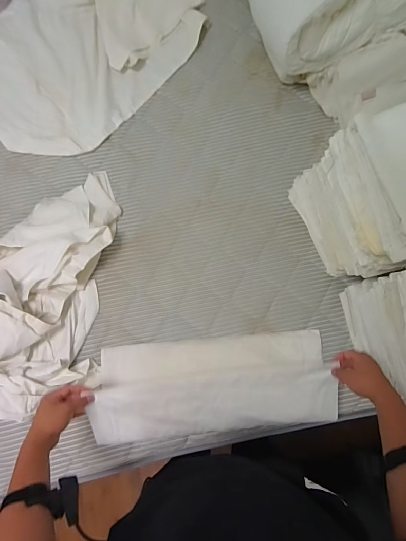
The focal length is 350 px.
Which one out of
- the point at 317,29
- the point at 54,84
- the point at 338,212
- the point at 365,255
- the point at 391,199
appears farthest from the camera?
the point at 54,84

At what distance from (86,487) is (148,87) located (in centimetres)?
141.4

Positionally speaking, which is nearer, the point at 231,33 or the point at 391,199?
the point at 391,199

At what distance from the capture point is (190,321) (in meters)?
0.89

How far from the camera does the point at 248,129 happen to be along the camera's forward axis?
102.4 centimetres

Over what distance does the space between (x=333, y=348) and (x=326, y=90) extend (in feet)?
2.27

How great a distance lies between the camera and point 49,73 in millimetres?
1094

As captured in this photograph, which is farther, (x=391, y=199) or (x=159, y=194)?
(x=159, y=194)

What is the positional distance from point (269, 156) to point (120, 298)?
0.56m

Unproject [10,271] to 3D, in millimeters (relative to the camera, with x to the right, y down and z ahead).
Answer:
(-449, 10, 837)

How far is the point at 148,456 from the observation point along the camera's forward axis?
0.77 meters

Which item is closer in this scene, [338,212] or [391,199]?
[391,199]

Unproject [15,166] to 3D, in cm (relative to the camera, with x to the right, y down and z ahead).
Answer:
(-50.3, -27.0, 100.1)

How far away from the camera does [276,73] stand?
41.38 inches

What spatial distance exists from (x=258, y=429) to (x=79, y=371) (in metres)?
0.44

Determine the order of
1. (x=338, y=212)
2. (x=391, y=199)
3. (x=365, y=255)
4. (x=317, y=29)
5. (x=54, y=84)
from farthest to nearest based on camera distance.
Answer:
(x=54, y=84), (x=317, y=29), (x=338, y=212), (x=365, y=255), (x=391, y=199)

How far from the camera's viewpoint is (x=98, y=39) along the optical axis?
1.14m

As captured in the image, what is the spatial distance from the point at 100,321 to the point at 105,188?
367 millimetres

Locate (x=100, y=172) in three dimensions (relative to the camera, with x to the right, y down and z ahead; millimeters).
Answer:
(-275, -257, 1003)

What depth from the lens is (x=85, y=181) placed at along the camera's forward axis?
98.5 centimetres

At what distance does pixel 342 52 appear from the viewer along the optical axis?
0.93 metres

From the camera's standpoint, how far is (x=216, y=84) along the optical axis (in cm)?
107.2

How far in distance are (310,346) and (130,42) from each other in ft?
3.29
